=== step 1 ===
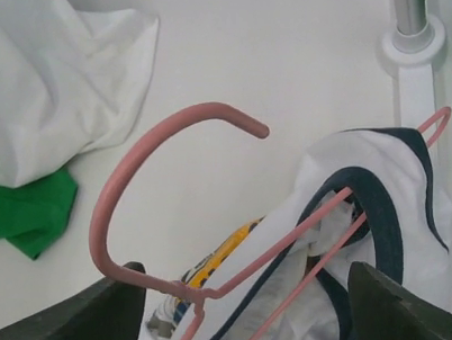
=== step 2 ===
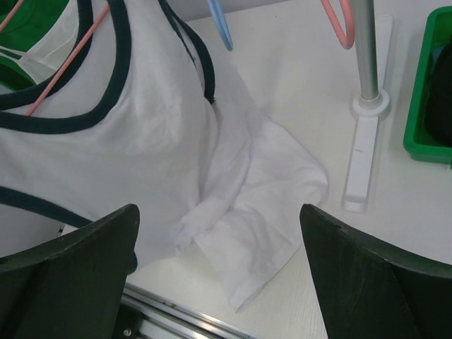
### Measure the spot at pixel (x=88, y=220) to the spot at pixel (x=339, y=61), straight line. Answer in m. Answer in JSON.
{"result_m": 0.52}

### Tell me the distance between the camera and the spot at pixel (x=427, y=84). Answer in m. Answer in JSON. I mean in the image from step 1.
{"result_m": 0.39}

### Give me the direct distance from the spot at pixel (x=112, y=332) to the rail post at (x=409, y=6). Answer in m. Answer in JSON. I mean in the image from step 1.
{"result_m": 0.35}

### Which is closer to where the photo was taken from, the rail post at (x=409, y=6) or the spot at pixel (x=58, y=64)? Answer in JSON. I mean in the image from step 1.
{"result": "rail post at (x=409, y=6)"}

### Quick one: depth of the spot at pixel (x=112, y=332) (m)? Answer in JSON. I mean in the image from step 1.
{"result_m": 0.11}

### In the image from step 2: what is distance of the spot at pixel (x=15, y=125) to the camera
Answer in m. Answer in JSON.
{"result_m": 0.26}

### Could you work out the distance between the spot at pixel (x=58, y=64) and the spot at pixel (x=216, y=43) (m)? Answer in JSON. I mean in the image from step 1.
{"result_m": 0.19}

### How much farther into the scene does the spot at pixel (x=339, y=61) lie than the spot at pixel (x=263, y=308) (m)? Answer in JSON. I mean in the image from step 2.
{"result_m": 0.11}

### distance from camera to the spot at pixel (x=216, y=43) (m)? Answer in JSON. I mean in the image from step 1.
{"result_m": 0.52}

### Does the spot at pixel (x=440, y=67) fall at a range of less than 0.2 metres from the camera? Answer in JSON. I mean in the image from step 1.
{"result": false}

